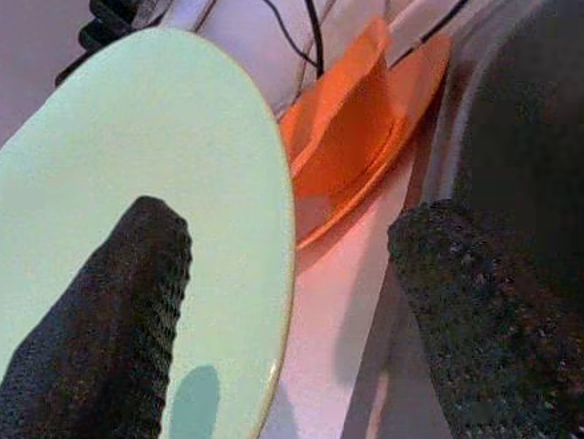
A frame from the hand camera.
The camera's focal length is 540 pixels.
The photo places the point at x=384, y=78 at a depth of 15.3 inches.
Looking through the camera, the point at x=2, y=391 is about 2.5 inches away.
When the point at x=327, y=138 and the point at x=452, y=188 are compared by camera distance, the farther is the point at x=327, y=138.
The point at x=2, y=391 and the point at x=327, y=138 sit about 12.7 inches from each other.
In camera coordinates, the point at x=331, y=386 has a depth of 10.4 inches.
